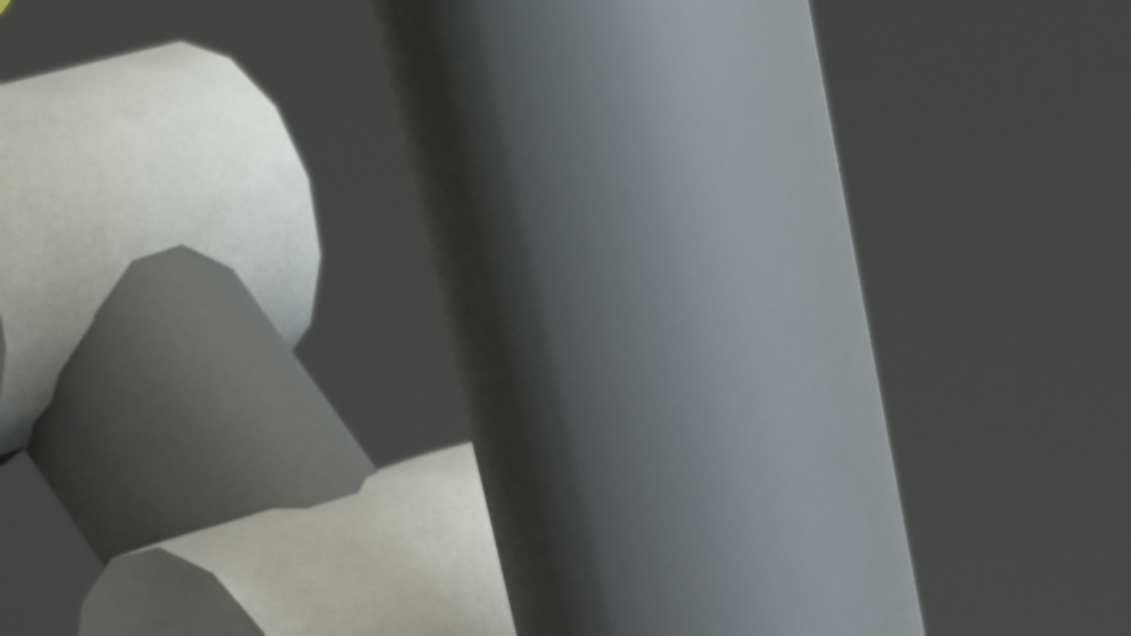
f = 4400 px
From the lens, the spot at column 826, row 54 is about 210.5 cm away.
The depth gap between the spot at column 529, row 436 and the farther spot at column 196, row 131 is 22.1 cm.
The straight-line distance between the spot at column 196, row 131 and the spot at column 443, row 21 is 26.7 cm.
The distance from the camera to the spot at column 1120, row 592 is 149.9 cm.
In camera coordinates, the spot at column 443, row 21 has a depth of 78.3 cm.
The camera is separated from the spot at column 249, row 212 by 104.3 cm.
